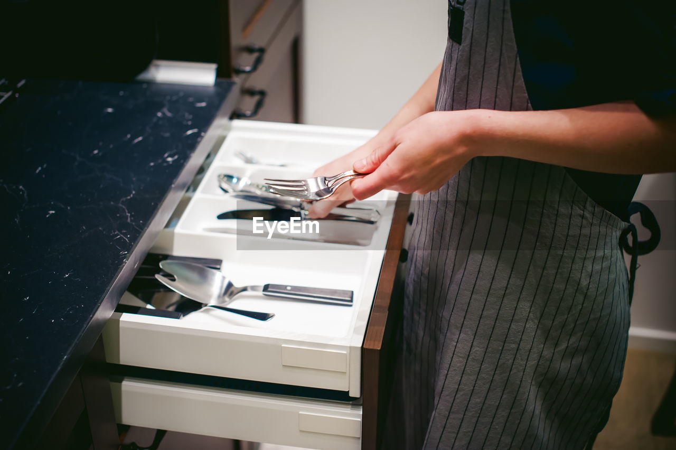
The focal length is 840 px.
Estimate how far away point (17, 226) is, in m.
1.064
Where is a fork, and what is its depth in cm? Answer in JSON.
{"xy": [311, 185], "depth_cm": 102.4}
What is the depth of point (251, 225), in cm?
120.2
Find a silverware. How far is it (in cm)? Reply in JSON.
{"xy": [227, 290], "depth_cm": 112.1}
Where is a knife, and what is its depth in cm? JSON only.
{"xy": [303, 213], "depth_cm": 118.2}
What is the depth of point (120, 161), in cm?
120.2
